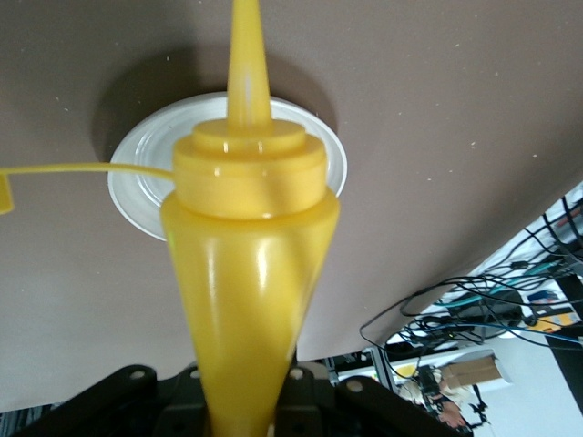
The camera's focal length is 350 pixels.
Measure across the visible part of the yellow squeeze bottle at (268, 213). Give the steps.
Real size ≈ 4.0 cm
Opposite edges: (167, 237), (335, 198)
Apparent size = √((335 - 167)² + (237 - 198)²) = 172 px
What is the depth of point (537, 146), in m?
0.376
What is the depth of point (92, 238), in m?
0.368
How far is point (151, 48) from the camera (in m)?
0.214
